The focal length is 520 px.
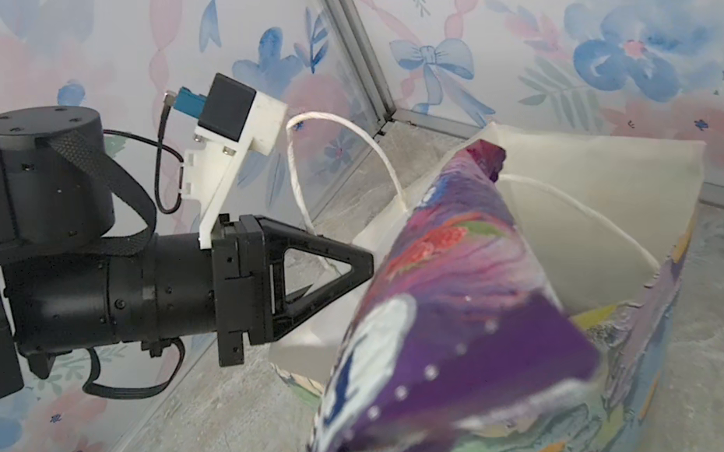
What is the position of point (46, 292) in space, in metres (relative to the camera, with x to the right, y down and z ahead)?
(-0.166, 0.032, 0.264)

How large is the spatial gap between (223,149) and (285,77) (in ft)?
1.538

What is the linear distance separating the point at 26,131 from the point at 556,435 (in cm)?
29.2

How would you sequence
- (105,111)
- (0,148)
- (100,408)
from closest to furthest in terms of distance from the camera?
(0,148) → (105,111) → (100,408)

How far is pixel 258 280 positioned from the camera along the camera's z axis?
0.937 feet

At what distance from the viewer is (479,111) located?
749 mm

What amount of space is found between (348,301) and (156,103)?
1.322 feet

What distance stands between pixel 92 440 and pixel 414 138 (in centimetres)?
59.6

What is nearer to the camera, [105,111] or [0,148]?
[0,148]

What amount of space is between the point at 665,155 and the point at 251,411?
494mm

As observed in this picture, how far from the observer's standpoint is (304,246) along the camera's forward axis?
31.2 cm

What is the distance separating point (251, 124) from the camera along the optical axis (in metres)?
0.292

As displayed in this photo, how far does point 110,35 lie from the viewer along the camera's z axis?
54.8 centimetres

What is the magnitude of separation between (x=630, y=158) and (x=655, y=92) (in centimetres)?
30.1

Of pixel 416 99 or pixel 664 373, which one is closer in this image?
pixel 664 373

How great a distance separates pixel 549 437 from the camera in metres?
0.276

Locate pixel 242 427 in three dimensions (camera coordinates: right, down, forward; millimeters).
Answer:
(-140, 215, 607)

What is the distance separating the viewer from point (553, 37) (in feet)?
1.909

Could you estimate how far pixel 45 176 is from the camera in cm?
23.7

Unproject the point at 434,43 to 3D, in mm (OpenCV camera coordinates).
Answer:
(95, -234, 706)

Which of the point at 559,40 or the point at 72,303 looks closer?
the point at 72,303

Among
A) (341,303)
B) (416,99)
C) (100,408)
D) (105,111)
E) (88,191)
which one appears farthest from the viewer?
(416,99)

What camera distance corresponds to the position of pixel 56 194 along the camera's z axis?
0.243 m
